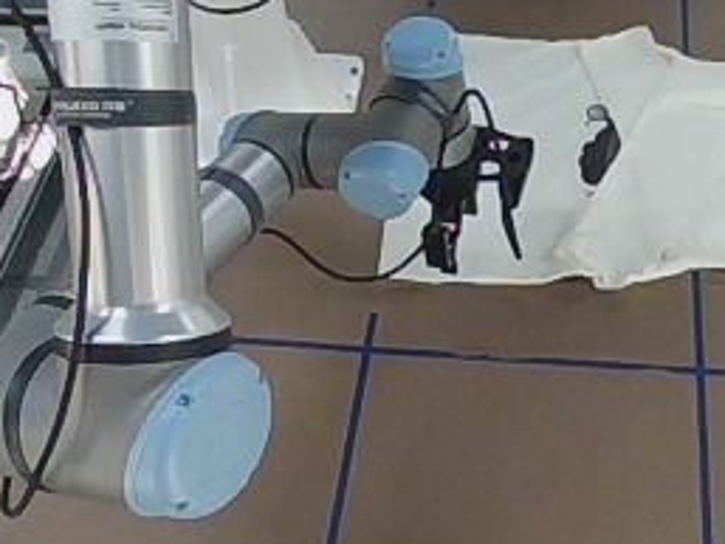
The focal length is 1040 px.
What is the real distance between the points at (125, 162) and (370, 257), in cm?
69.1
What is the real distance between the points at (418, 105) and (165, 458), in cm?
46.7
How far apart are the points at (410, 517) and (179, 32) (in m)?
0.600
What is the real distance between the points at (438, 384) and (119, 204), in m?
0.595
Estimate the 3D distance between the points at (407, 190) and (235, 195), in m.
0.155
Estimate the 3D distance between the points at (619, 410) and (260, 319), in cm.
44.9
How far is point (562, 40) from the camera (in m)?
1.582
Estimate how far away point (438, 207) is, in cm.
116.2
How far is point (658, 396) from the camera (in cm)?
121.3
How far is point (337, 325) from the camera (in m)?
1.269
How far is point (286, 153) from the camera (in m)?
0.999
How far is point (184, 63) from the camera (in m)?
0.661
